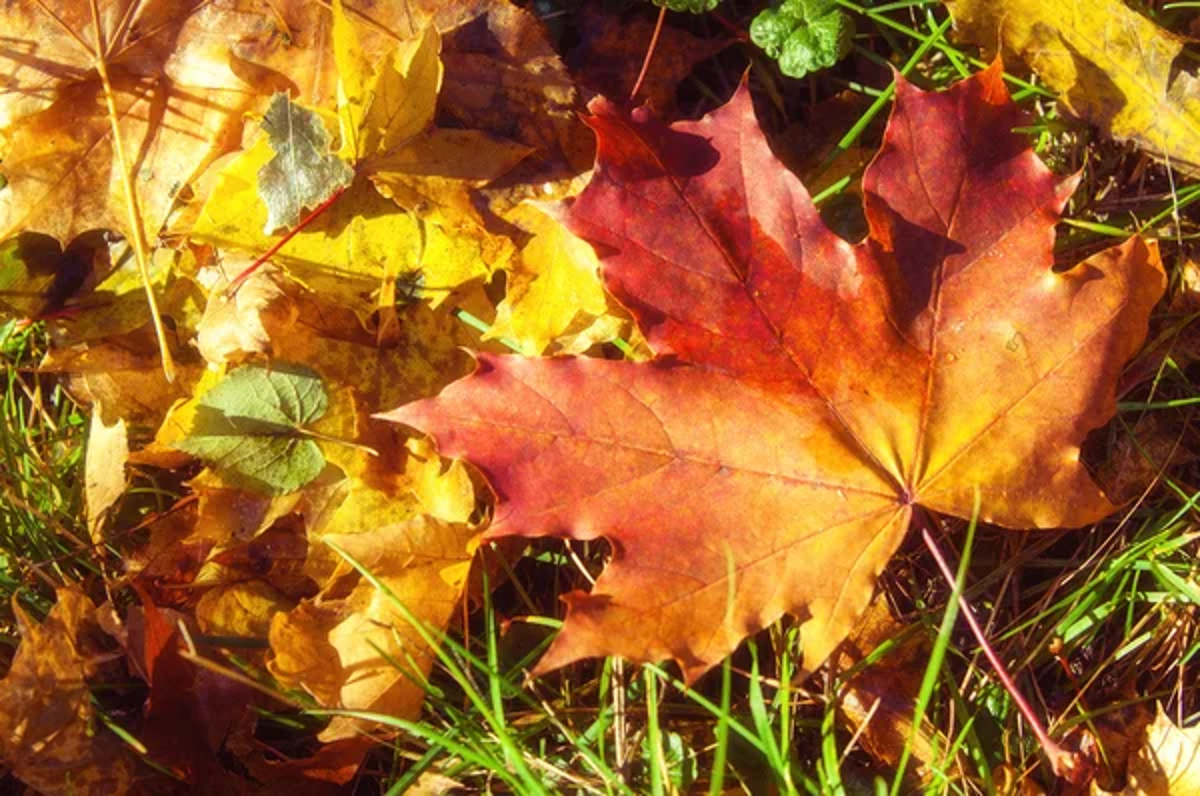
What width must the gripper clear to close on the green leaf at (261, 429), in mm? No need to be exact. Format: JSON
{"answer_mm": 25}
